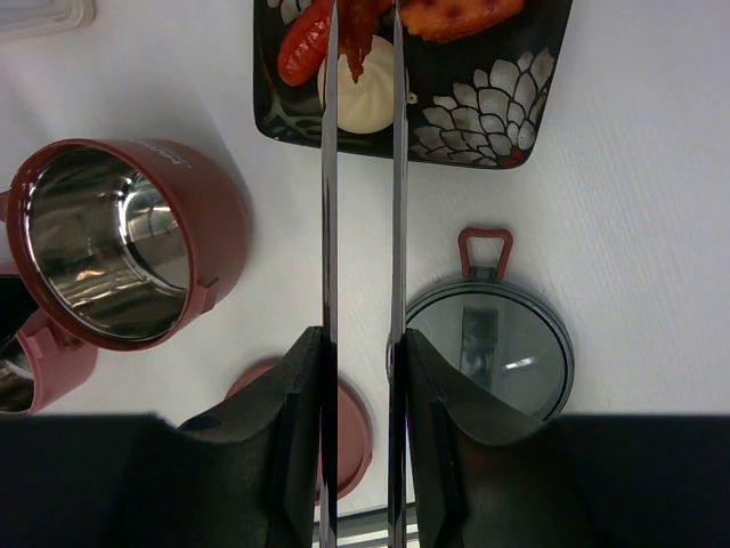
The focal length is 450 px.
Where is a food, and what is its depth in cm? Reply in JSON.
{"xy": [441, 22], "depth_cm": 26.4}
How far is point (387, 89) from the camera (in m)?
0.27
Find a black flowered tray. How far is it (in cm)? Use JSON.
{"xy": [480, 88], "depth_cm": 28.4}
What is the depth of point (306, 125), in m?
0.31
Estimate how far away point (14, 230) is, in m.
0.30
